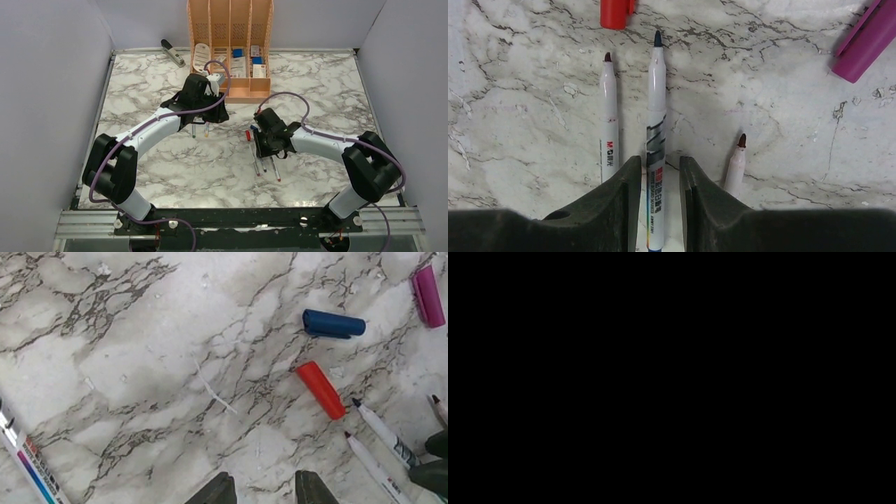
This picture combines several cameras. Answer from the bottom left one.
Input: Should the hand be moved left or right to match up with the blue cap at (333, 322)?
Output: Confirmed: right.
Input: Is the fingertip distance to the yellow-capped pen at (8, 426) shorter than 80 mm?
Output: no
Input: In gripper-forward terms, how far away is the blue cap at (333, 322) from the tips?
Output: Close to 14.2 cm.
